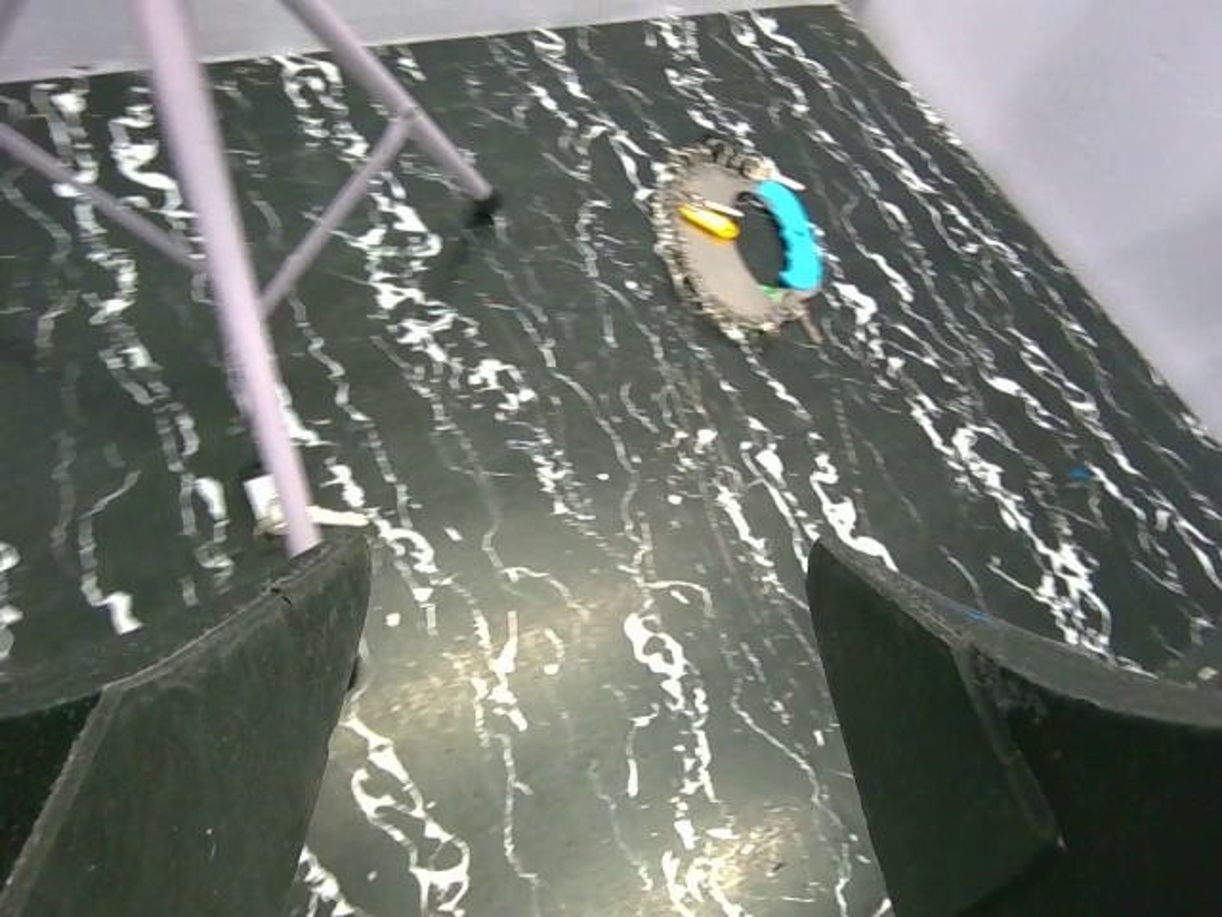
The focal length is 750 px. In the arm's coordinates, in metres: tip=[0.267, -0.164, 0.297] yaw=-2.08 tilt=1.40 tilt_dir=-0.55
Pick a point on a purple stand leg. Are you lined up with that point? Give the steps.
Purple stand leg: pixel (180, 85)
Going straight down, the gripper lands at: (450, 762)
Gap right in the image ~ -0.130 m
Gap up in the image ~ 0.173 m
Image right, in the arm's axes = (cos(yaw), sin(yaw)) = (cos(-2.08), sin(-2.08)) = (-0.487, -0.873)
Image up, in the arm's axes = (-sin(yaw), cos(yaw)) = (0.873, -0.487)
Move = gap right * image right + gap up * image up = -0.130 * (-0.487, -0.873) + 0.173 * (0.873, -0.487) = (0.214, 0.029) m
Target = tip + move = (0.267, -0.164) + (0.214, 0.029) = (0.481, -0.135) m
Length of the move = sqrt(0.214**2 + 0.029**2) = 0.216 m
Lined up (within 0.02 m)? 0.216 >= 0.02, so no
